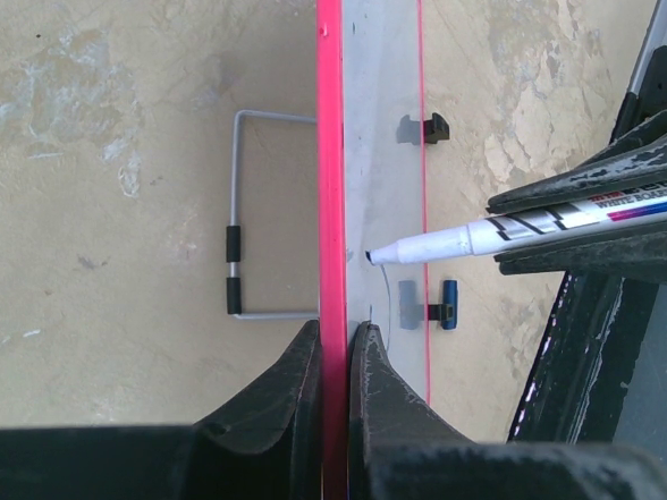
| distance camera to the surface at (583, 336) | 17.7 in |
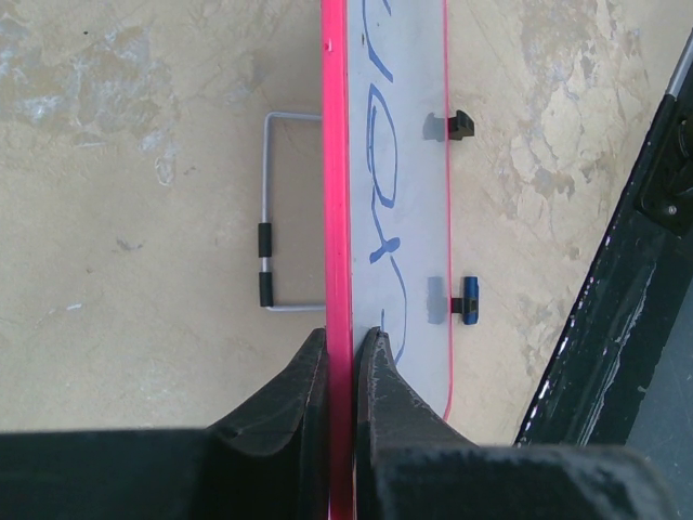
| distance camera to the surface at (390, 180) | 6.7 in |
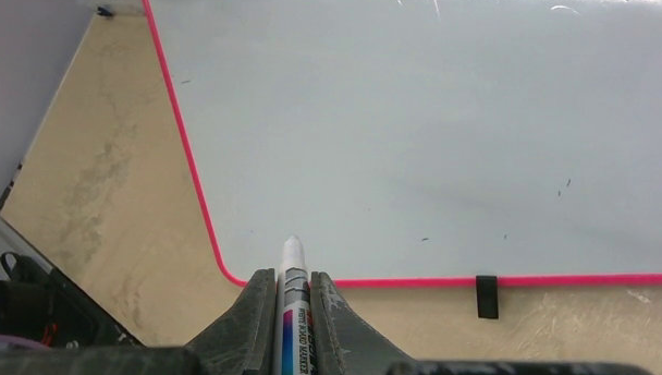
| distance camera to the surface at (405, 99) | 12.1 in |
